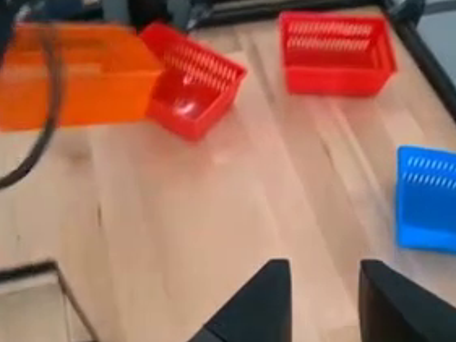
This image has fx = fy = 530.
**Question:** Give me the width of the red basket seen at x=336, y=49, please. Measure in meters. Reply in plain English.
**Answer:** In reality, the red basket seen at x=336, y=49 is 0.151 m wide.

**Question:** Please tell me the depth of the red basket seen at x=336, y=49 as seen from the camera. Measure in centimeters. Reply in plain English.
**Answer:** The camera is separated from the red basket seen at x=336, y=49 by 75.6 cm.

